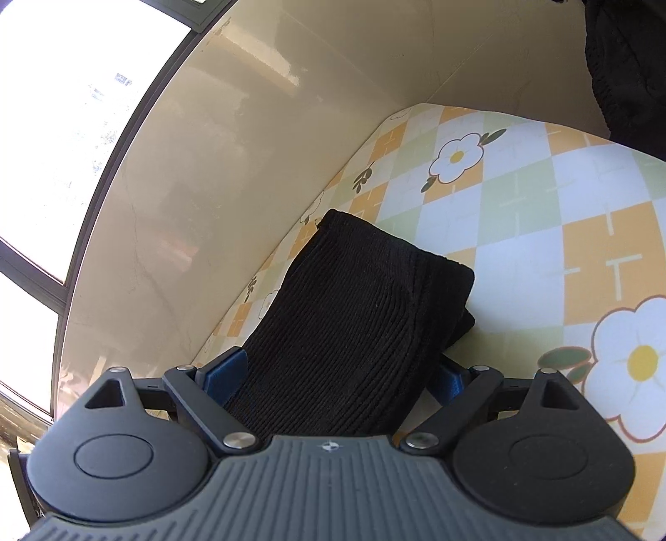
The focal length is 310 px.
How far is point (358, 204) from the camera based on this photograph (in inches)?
13.00

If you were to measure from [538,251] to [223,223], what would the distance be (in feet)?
1.444

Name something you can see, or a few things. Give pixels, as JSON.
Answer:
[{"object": "pants", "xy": [357, 316]}]

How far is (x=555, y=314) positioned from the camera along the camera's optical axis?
0.379 feet

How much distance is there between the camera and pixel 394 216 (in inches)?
10.40

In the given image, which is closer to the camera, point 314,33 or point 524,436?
point 524,436

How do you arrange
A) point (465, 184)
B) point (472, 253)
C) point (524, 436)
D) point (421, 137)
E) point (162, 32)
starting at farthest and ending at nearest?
point (162, 32)
point (421, 137)
point (465, 184)
point (472, 253)
point (524, 436)

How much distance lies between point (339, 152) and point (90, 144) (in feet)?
1.712

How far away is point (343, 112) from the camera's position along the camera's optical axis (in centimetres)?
42.4

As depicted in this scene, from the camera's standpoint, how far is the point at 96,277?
0.454m

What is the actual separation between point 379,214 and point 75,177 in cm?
64.6

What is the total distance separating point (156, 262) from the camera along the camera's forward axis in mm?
474

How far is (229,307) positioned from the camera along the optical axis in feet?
1.800

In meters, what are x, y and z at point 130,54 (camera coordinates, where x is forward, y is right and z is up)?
(0.394, -0.387, 0.426)

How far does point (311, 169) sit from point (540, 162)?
356mm

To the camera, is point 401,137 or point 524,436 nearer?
point 524,436

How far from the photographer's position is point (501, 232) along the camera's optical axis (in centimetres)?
16.4

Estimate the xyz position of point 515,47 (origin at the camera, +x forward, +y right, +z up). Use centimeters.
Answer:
(39.4, 35.9, 43.6)
